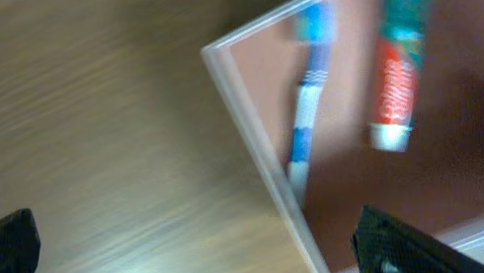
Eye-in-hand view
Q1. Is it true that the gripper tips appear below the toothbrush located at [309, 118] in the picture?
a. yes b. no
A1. a.

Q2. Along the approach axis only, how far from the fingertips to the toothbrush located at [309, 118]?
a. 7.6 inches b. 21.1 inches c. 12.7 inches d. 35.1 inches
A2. a.

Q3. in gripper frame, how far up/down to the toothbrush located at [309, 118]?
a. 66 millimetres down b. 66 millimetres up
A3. a.

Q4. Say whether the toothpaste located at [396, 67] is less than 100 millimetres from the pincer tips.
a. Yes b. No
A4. b.

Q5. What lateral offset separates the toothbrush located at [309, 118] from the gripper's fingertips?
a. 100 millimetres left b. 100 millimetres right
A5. b.

